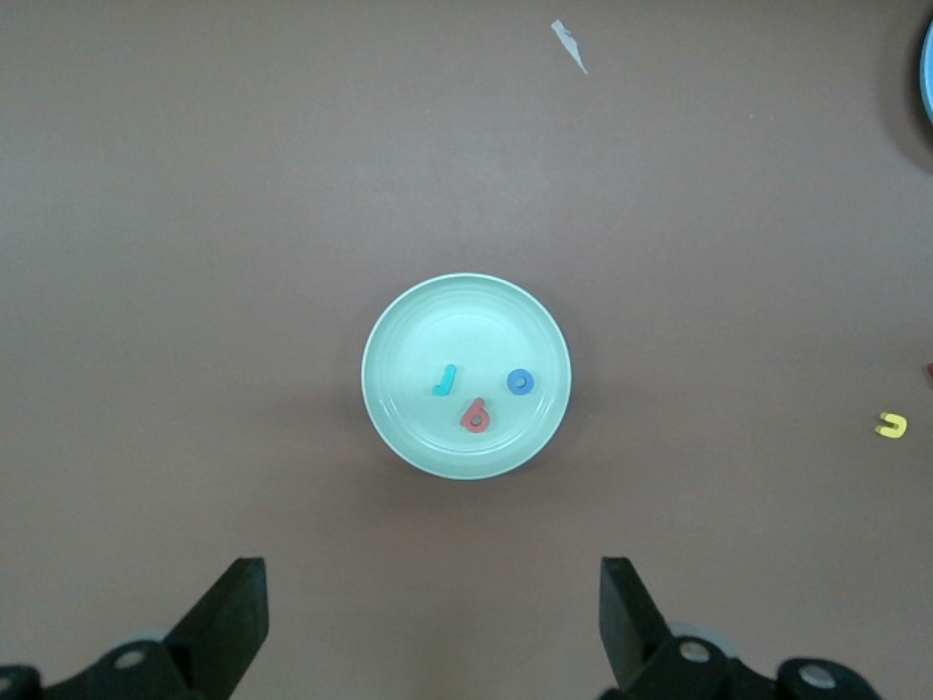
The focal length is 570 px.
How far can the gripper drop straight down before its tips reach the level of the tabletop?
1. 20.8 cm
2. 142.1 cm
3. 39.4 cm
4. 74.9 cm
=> 3
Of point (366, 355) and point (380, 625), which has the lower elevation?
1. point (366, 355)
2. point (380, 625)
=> 2
